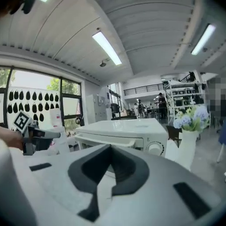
The oven at (124, 130) is how far from the camera? Give it in feet. 0.8 ft
Point (118, 70) is how far from the camera? Give it in feet. 8.8 ft
Point (83, 104) is how far from the camera? Give it in feet. 9.2 ft
Point (90, 119) is how far from the camera? Give it in feet. 8.6 ft
Point (66, 98) is how far from the camera? Give it in feet. 7.3 ft
